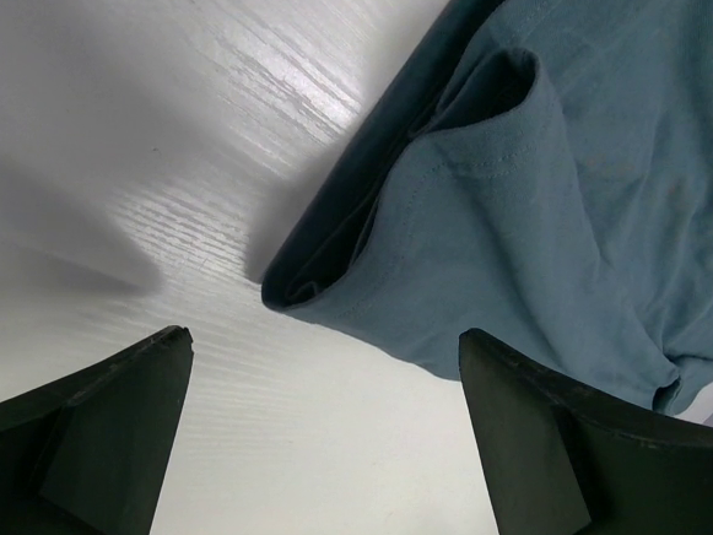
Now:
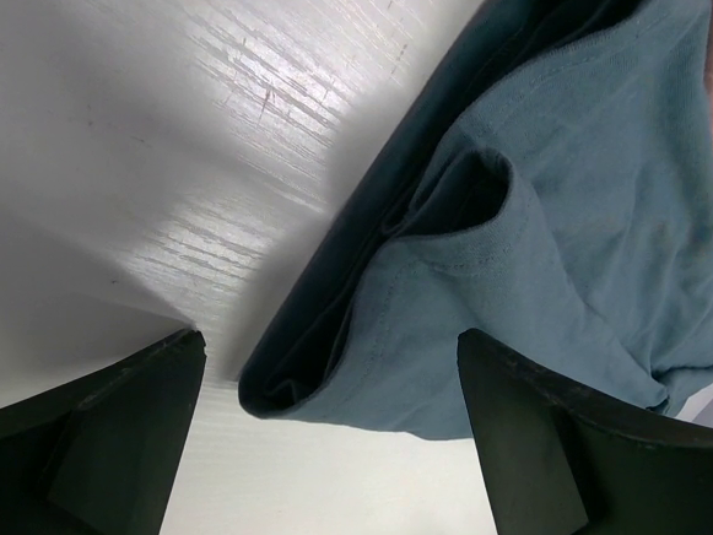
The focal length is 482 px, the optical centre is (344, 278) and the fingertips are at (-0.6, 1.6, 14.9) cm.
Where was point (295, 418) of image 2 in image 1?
[315, 318]
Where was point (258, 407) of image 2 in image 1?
[280, 304]
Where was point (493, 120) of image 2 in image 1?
[521, 28]
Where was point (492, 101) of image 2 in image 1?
[521, 3]
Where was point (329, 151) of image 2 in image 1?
[364, 48]
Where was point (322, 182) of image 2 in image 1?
[354, 77]
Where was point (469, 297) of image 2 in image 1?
[490, 206]
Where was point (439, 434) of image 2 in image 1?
[451, 373]
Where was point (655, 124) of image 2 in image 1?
[677, 68]
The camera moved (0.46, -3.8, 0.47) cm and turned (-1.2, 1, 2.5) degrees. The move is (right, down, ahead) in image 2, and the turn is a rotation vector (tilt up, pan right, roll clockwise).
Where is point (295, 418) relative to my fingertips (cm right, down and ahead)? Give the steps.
In image 1: (315, 318)
Lens distortion: small
With the camera's turn undone = (315, 318) rotated by (1.2, -1, -2.5) degrees = (308, 309)
Shift in y = 309 - 418 = -109 px
Pixels from centre = 309 - 278 = 31 px
Depth = (focal length * move down - pixels from centre * move ahead) / shift = (482 * (-3.8) - 31 * 0.47) / (-109) = (-1831.6 - 14.57) / (-109) = -1846.17 / (-109) = 16.9 cm
Right of the camera = (x - centre x) * depth / focal length = (295 - 344) * 16.9 / 482 = -1.7 cm
Down from the camera = (y - centre y) * depth / focal length = (418 - 278) * 16.9 / 482 = 4.9 cm
From the fingertips = (right, down, depth) - fingertips = (-1.7, 4.9, 16.9) - (-0.6, 1.6, 14.9) = (-1.1, 3.3, 2.0) cm
Is that point where the fingertips would close? no
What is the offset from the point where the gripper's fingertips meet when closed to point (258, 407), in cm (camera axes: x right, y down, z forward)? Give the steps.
In image 1: (280, 304)
Lens distortion: small
With the camera's turn undone = (280, 304) rotated by (1.2, -1, -2.5) degrees = (272, 297)
Shift in y = 297 - 407 = -110 px
Pixels from centre = 297 - 278 = 19 px
Depth = (focal length * move down - pixels from centre * move ahead) / shift = (482 * (-3.8) - 19 * 0.47) / (-110) = (-1831.6 - 8.93) / (-110) = -1840.53 / (-110) = 16.7 cm
Right of the camera = (x - centre x) * depth / focal length = (258 - 344) * 16.7 / 482 = -3.0 cm
Down from the camera = (y - centre y) * depth / focal length = (407 - 278) * 16.7 / 482 = 4.5 cm
From the fingertips = (right, down, depth) - fingertips = (-3.0, 4.5, 16.7) - (-0.6, 1.6, 14.9) = (-2.4, 2.9, 1.8) cm
Is that point where the fingertips would close? no
